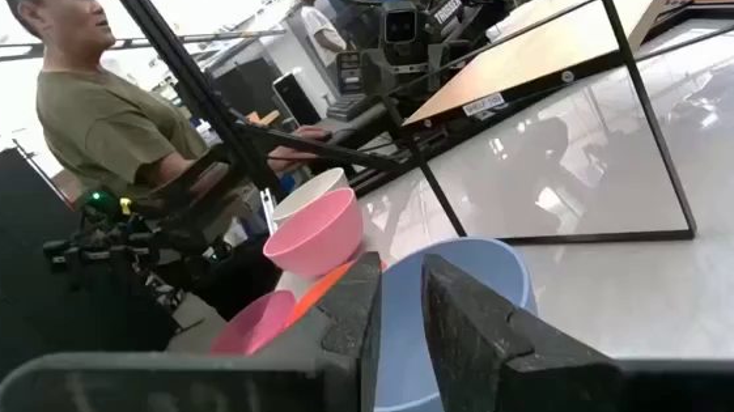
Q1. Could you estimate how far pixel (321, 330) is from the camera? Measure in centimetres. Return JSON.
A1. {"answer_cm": 6.5}

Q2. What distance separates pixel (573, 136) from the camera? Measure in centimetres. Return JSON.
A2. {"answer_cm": 54.3}

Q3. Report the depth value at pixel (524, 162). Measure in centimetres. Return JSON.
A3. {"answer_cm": 56.0}

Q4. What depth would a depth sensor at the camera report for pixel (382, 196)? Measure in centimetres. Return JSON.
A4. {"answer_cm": 76.4}

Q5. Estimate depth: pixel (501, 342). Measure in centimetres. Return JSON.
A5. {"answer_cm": 6.1}

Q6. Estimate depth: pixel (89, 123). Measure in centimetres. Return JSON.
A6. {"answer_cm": 81.7}

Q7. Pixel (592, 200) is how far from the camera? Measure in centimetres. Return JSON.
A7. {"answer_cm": 40.4}

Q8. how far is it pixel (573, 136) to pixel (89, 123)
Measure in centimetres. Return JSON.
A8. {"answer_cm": 86.9}

